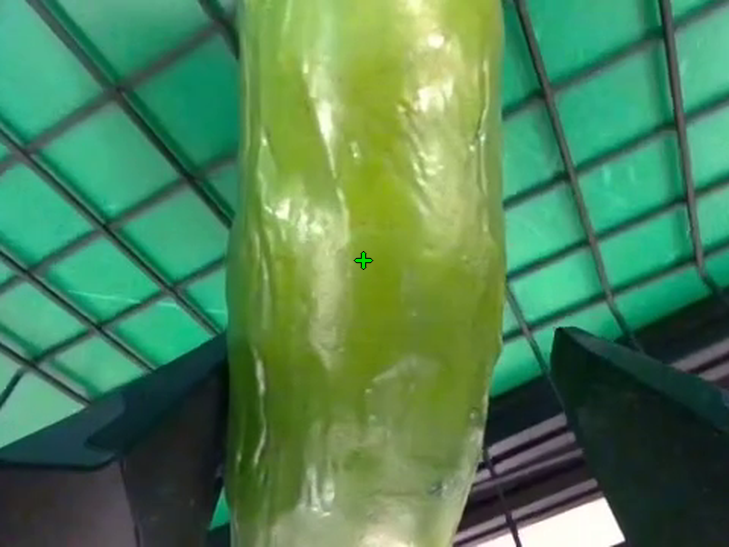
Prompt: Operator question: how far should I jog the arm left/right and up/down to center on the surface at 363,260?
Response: Left: 0.4 inches; up: 1.2 inches.

